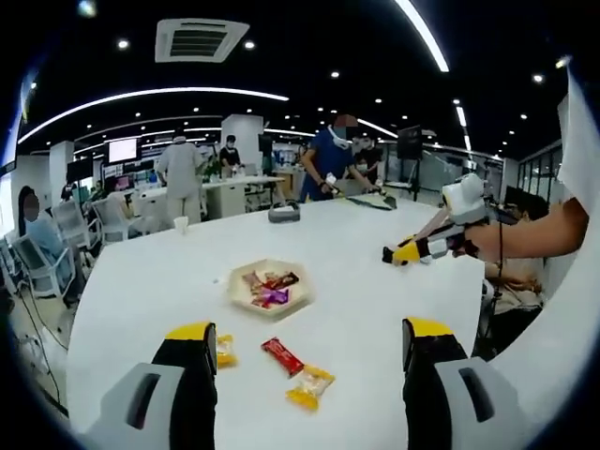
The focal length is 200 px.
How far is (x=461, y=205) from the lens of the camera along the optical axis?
0.791 ft

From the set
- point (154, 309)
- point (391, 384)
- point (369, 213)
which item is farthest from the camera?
point (369, 213)

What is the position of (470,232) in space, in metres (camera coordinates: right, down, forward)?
(0.274, 0.003, 0.247)

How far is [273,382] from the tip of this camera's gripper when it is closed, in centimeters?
19.8

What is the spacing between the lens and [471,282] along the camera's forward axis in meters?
0.406

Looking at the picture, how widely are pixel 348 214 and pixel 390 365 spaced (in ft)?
2.191

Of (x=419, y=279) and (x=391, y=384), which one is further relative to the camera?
(x=419, y=279)

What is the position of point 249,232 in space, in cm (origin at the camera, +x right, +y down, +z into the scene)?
(-18.7, 0.6, 65.1)

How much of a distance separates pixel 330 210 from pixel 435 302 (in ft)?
1.973

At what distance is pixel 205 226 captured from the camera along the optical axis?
677 millimetres

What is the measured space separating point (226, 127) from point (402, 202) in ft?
14.389

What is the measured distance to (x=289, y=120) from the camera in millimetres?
4579

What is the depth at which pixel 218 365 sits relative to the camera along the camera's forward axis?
0.764 ft

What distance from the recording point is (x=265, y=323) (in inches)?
12.73

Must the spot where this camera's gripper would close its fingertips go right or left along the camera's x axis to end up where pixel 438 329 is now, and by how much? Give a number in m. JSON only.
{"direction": "right", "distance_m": 0.075}

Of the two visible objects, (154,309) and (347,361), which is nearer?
(347,361)

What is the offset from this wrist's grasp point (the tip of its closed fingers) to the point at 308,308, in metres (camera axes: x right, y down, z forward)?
(0.009, 0.101, 0.238)

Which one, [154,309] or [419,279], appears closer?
[154,309]

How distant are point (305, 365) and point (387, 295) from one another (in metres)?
0.240

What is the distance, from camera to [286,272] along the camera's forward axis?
441 mm

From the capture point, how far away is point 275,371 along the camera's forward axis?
0.238 metres

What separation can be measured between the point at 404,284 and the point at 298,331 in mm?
279

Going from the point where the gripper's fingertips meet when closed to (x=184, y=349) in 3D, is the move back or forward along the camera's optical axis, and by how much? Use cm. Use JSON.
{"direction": "back", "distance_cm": 5.6}

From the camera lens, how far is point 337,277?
1.499 ft

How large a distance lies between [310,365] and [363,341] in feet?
0.327

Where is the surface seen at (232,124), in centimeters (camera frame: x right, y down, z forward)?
(-169.9, -248.3, 396.4)

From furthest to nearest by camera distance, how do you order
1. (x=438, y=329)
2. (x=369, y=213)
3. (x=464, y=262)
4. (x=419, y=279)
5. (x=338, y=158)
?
1. (x=338, y=158)
2. (x=369, y=213)
3. (x=464, y=262)
4. (x=419, y=279)
5. (x=438, y=329)
